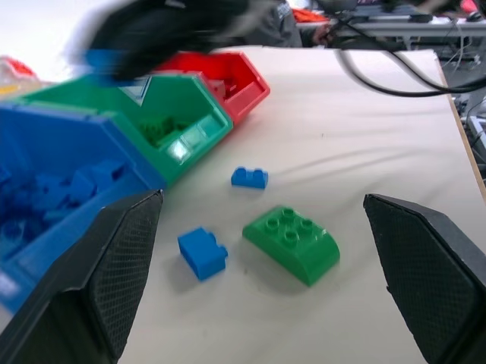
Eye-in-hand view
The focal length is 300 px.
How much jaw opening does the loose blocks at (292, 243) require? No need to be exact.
roughly 4 cm

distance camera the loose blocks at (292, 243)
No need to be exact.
roughly 18 cm

